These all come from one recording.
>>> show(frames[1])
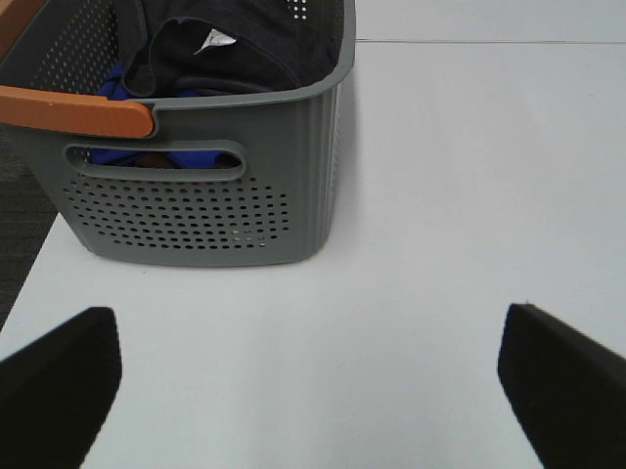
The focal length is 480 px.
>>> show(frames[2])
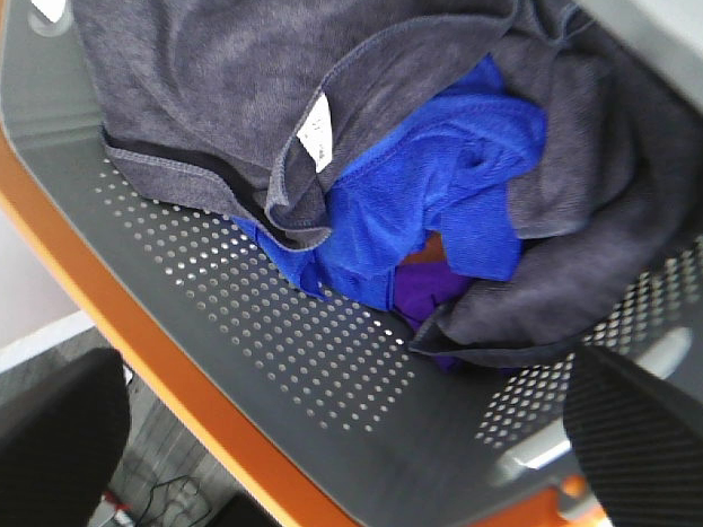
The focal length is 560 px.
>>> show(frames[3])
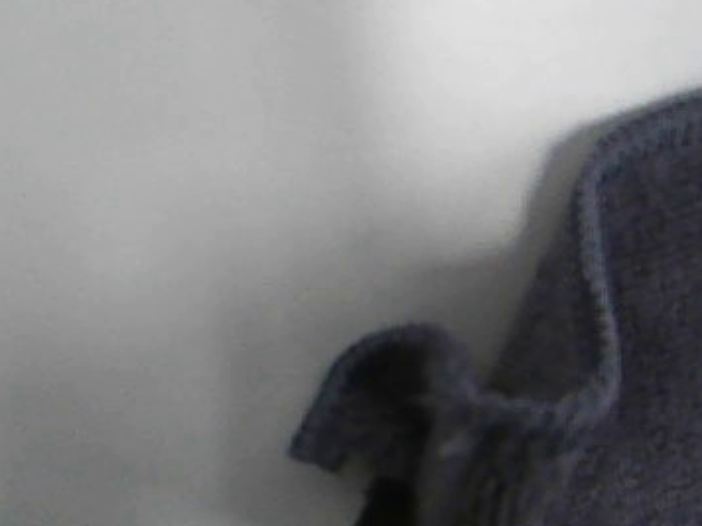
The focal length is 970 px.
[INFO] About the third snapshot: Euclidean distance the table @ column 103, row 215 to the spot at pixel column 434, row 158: 3.6cm
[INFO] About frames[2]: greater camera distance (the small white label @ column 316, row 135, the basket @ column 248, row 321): the basket
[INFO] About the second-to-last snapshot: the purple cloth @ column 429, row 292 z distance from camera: 38.9cm
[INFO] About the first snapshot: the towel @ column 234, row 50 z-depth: 45.8cm
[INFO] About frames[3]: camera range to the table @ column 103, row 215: 10.3cm
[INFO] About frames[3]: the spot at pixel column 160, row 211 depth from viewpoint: 10.5cm
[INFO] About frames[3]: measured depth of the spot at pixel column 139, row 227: 10.5cm
